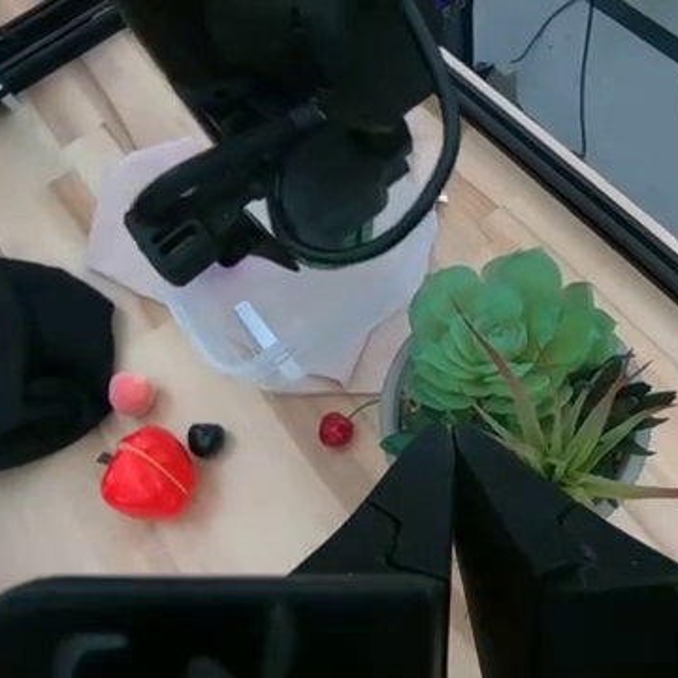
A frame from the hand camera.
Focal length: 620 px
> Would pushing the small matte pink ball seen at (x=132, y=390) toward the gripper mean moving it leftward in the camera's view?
no
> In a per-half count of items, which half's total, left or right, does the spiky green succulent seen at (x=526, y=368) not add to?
left
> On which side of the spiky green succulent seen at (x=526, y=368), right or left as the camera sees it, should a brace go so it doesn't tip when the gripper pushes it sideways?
right
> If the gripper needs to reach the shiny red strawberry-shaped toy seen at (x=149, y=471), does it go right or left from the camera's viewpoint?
left
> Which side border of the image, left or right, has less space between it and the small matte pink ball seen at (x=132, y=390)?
left
